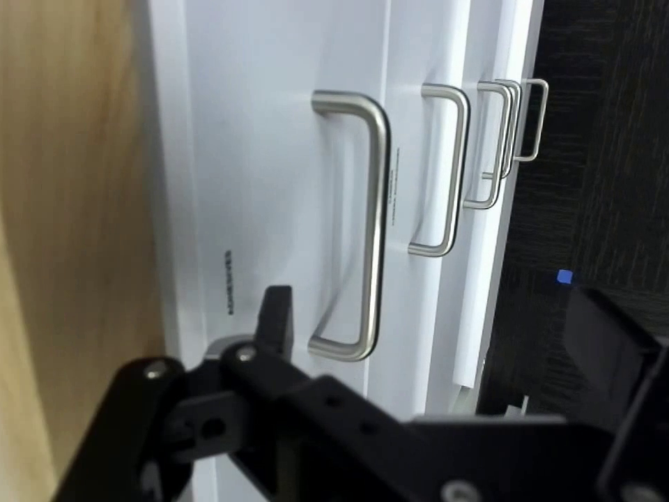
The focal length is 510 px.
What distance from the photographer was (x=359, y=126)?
22.7 centimetres

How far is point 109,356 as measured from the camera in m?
0.12

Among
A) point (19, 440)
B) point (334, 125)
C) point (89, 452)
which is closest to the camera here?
point (89, 452)

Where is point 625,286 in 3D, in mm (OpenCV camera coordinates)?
(494, 60, 869)

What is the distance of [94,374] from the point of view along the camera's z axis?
11.4 cm

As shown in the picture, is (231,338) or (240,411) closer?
(240,411)

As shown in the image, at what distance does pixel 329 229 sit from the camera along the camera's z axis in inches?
8.50

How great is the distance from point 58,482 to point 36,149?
0.07 m

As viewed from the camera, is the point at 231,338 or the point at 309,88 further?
the point at 309,88

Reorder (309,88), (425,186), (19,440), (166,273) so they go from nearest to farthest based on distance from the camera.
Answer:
(19,440) < (166,273) < (309,88) < (425,186)

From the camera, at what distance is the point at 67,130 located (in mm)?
98

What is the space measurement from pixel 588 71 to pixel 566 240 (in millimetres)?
276

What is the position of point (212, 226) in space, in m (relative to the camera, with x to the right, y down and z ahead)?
(-0.034, -0.007, 0.143)

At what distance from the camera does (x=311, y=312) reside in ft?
0.70

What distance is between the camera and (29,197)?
0.09 metres

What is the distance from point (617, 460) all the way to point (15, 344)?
0.11 meters

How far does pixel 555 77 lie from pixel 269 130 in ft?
2.63

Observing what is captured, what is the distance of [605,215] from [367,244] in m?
0.79

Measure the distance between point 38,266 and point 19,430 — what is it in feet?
0.12

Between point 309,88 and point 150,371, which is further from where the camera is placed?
point 309,88

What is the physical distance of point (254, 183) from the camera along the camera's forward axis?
15.8cm

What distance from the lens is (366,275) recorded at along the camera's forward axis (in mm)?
195

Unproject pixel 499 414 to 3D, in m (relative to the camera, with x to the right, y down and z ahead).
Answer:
(0.335, 0.332, 1.038)
